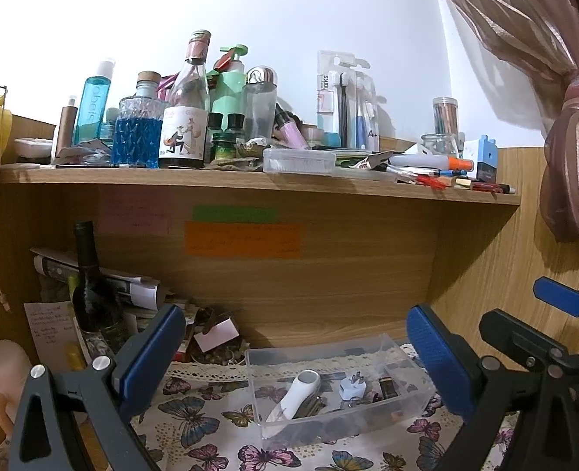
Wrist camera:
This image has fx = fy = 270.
Query: quick q: the spot at (288, 95) under 9in from the cam?
Result: no
Query: What distance separates the spot at (275, 131) from the camera (inches)? Answer in a sentence.
Result: The camera sees the spot at (275, 131) at a depth of 14.0in.
Query: Let me know whether the spot at (223, 75) is farther from the camera than 6in.
Result: yes
Query: how far apart the spot at (239, 200) and the spot at (278, 59)
I need it in inches. Answer in a sentence.
Result: The spot at (278, 59) lies at a distance from the spot at (239, 200) of about 10.8in.
